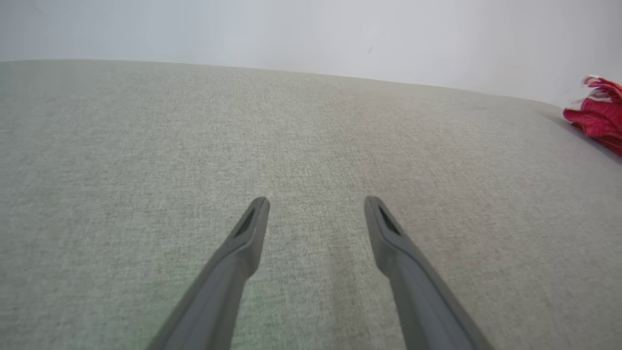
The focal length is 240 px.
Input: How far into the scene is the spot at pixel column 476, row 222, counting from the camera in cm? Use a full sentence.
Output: Looking through the camera, the spot at pixel column 476, row 222 is about 15.1 centimetres away.
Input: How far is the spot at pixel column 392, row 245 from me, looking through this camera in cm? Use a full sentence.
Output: From the look of it, the spot at pixel column 392, row 245 is 7.6 centimetres from the camera.
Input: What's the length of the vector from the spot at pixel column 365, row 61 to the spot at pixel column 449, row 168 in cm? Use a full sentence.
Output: The spot at pixel column 365, row 61 and the spot at pixel column 449, row 168 sit about 41.8 centimetres from each other.
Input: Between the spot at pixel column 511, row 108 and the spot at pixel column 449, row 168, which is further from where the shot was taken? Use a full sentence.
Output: In this photo, of the spot at pixel column 449, row 168 and the spot at pixel column 511, row 108, the more distant one is the spot at pixel column 511, row 108.
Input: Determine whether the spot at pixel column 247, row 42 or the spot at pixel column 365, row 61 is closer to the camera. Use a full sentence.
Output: Comparing how far the spot at pixel column 247, row 42 and the spot at pixel column 365, row 61 are from the camera, the nearer is the spot at pixel column 247, row 42.
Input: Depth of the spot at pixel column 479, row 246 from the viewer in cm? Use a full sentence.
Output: In this image, the depth of the spot at pixel column 479, row 246 is roughly 13.8 centimetres.
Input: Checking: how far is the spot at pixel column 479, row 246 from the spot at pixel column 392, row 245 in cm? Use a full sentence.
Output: In the real scene, the spot at pixel column 479, row 246 and the spot at pixel column 392, row 245 are separated by 9.9 centimetres, point to point.
